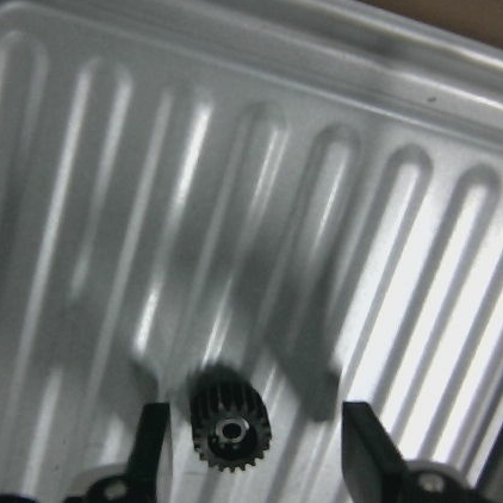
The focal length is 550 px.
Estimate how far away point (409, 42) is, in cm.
13.4
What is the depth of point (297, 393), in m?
0.16
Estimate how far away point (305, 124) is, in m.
0.14
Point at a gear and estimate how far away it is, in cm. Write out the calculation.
Position in the image: (229, 415)
Edge pixels: (224, 380), (236, 468)
Size in the image = √((236 - 224)² + (468 - 380)²) = 89 px
True size ≈ 2.3 cm
Distance from the camera = focal length × true size / size in the image = 550 × 2.3 / 89 = 14.2 cm
